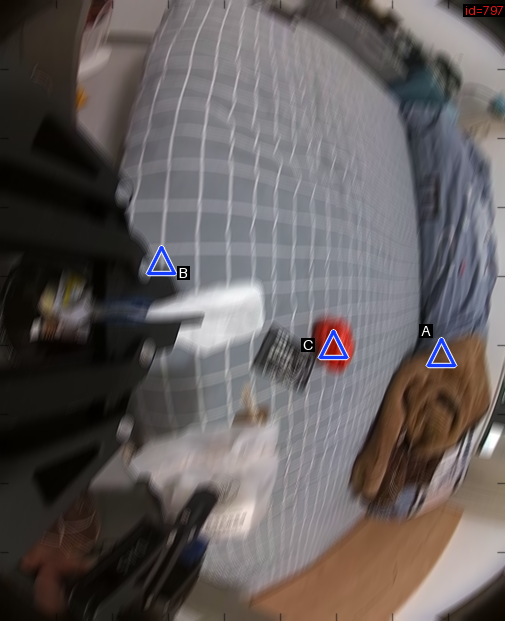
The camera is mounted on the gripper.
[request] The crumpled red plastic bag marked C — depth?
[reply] 34.3 cm
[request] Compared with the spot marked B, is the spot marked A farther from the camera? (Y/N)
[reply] Y
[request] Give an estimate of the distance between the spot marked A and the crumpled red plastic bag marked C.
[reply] 59.7 cm
